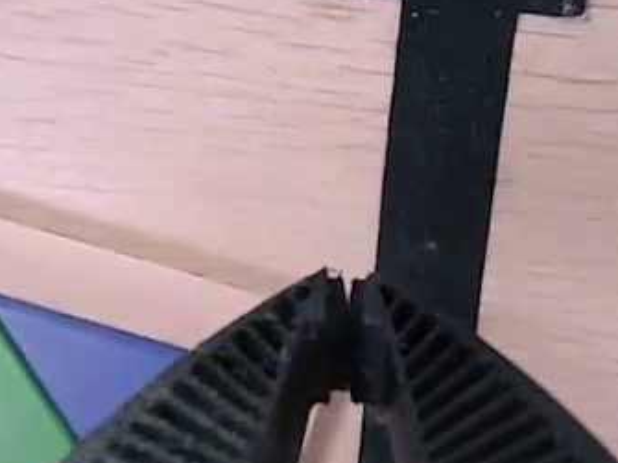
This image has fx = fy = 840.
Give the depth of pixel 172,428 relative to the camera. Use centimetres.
9.8 cm
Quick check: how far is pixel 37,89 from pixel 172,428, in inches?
2.7 in
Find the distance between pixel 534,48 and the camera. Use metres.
0.130 m
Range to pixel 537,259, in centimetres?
14.0 cm
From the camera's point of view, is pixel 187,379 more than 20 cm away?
no
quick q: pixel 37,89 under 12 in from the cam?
yes
